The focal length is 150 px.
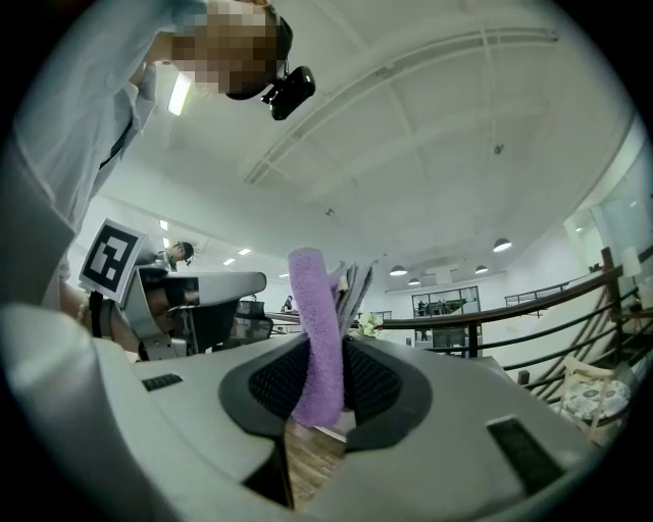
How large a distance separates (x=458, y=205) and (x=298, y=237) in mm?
4167

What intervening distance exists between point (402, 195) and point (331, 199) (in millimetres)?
1648

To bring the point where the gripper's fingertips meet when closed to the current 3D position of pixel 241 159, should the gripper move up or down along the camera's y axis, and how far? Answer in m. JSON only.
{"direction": "up", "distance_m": 1.789}

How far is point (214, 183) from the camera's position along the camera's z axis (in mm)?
2303

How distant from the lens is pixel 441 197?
3.02m

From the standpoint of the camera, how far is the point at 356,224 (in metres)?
4.29

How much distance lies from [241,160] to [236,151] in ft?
0.65

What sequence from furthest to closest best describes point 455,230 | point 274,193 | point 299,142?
1. point 455,230
2. point 274,193
3. point 299,142

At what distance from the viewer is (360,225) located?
14.249 ft

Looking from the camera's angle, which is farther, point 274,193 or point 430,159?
point 274,193

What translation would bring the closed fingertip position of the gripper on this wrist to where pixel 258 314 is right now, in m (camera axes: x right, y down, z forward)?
(-0.629, 0.470, 1.210)

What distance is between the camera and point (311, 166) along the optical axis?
2592 mm

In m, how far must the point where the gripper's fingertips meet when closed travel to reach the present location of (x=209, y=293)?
0.11

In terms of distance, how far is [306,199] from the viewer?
339.6 centimetres

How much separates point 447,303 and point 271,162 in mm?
8040

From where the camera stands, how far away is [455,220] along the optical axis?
3640mm

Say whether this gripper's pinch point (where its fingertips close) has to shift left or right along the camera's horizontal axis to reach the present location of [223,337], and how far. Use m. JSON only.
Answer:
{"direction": "left", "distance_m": 0.122}

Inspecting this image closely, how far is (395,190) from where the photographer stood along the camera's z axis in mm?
3048

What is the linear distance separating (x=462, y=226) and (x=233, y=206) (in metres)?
6.11

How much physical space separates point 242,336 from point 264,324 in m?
0.25

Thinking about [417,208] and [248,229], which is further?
[417,208]

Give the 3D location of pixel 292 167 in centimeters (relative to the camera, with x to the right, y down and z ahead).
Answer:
(-64.5, -168.2, 258.1)

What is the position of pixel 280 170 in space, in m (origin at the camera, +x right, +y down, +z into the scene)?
(-0.835, -1.557, 2.461)

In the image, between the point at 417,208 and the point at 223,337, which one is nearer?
the point at 223,337

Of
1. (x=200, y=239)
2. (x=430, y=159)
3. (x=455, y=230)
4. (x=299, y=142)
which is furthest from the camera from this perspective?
(x=200, y=239)

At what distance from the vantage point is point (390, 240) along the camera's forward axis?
4.92 metres

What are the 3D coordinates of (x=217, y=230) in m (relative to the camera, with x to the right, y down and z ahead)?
(-2.017, -0.506, 2.477)
